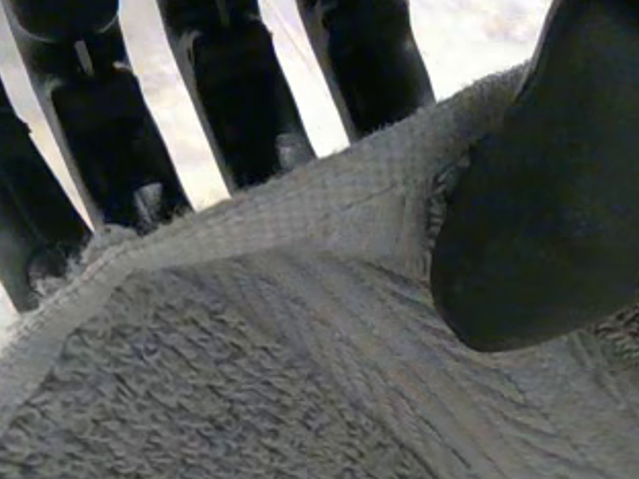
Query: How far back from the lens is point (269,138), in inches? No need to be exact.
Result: about 32 inches
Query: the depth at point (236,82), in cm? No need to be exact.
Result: about 79 centimetres
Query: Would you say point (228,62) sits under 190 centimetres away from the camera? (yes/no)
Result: yes
